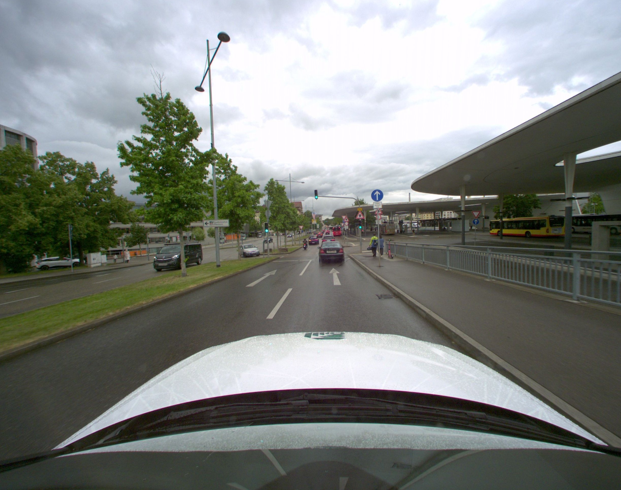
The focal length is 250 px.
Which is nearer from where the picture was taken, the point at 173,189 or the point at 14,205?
the point at 173,189

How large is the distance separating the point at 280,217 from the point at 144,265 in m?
15.7

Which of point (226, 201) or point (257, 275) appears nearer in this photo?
point (257, 275)

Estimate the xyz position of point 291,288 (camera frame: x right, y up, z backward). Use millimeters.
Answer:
(-589, -1350, -7876)

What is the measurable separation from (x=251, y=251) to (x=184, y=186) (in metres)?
17.1

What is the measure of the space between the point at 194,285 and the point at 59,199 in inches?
831

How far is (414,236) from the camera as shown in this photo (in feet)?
172

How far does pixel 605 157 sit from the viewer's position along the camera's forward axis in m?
18.0

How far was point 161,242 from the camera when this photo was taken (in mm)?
81284

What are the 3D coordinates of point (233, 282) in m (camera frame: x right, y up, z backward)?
(-2.96, -1.42, -9.67)

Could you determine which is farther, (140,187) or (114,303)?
(140,187)

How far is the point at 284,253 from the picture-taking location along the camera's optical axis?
27638 mm

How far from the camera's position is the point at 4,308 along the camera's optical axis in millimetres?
8712

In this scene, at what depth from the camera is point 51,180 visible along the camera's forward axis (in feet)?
72.0

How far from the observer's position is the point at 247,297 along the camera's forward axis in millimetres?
6771

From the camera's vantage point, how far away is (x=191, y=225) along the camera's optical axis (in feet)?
36.6

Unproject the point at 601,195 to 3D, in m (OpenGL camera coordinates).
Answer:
(48.26, 8.17, -38.34)

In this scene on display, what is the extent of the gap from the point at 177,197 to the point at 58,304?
15.5ft

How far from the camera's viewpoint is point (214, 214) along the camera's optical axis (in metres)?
18.3

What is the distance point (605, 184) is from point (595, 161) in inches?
667

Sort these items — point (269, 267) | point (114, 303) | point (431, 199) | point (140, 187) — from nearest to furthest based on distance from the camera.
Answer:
point (114, 303), point (140, 187), point (269, 267), point (431, 199)

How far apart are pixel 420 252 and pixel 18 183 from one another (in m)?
30.9

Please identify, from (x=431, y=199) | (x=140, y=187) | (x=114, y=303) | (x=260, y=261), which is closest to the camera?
(x=114, y=303)
